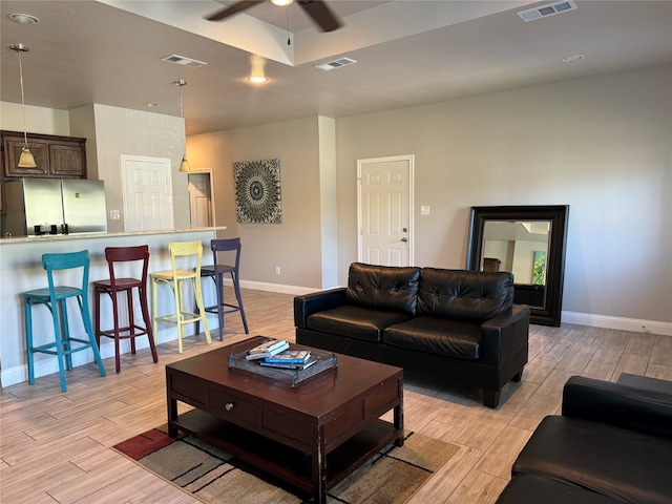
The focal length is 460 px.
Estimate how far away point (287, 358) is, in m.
2.399
